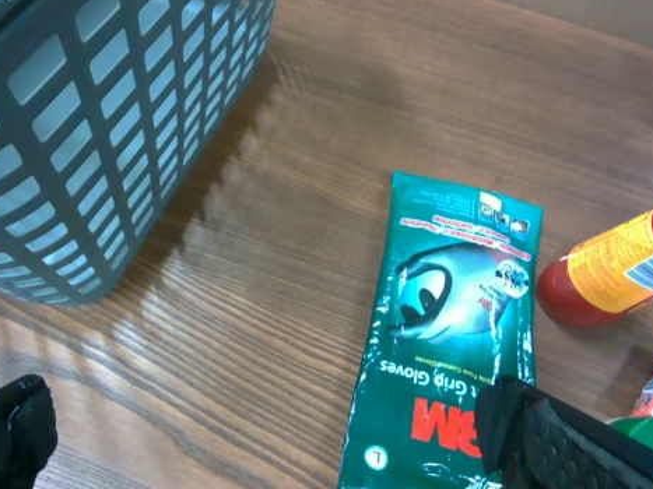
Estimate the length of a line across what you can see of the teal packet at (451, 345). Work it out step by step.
True span ≈ 12.9 cm
Endpoints: (369, 330), (532, 360)
Span in pixels = √((532 − 369)² + (360 − 330)²) = 166 px
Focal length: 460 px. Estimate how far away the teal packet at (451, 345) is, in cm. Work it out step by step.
Distance from the camera = focal length × true span ÷ span in pixels = 460 × 12.9 ÷ 166 = 35.7 cm
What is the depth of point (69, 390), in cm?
33.6
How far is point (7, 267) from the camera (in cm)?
24.1
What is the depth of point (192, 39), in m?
0.266
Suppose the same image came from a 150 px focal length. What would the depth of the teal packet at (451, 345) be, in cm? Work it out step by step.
Distance from the camera = focal length × true span ÷ span in pixels = 150 × 12.9 ÷ 166 = 11.7 cm
